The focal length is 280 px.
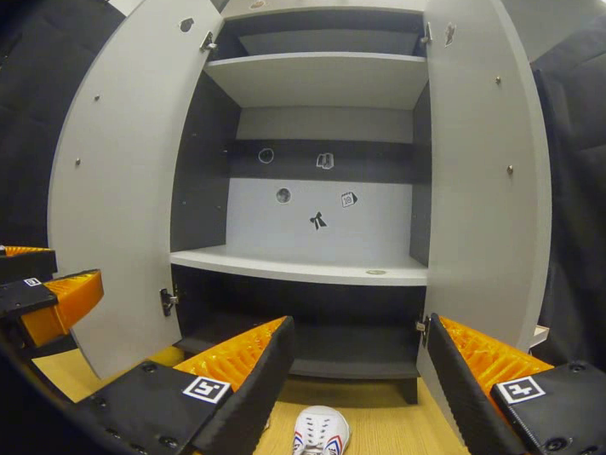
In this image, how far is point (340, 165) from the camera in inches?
26.52

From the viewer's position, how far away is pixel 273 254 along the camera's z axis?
71.1cm

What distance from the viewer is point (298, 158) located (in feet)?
2.270

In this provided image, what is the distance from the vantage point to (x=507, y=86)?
14.9 centimetres

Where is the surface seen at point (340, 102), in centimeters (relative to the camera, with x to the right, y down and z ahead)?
(8.4, -36.8, 63.8)

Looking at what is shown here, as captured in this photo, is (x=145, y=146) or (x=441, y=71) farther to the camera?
(x=145, y=146)

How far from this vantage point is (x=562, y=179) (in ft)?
2.059

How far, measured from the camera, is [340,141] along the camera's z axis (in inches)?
26.41

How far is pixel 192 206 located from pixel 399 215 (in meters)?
0.493

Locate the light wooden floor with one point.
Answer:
(406, 447)

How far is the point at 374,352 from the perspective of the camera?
1.469ft

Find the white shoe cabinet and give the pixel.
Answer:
(303, 267)

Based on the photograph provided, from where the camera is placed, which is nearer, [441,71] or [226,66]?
[441,71]

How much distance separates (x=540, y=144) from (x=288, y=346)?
22.5cm

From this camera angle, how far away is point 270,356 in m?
0.115

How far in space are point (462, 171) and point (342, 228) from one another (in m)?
0.431

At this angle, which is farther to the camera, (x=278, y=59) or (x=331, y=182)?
(x=331, y=182)

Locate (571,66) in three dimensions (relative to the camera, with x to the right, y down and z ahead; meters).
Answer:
(0.897, -0.643, 0.412)

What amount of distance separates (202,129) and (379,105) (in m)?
0.447
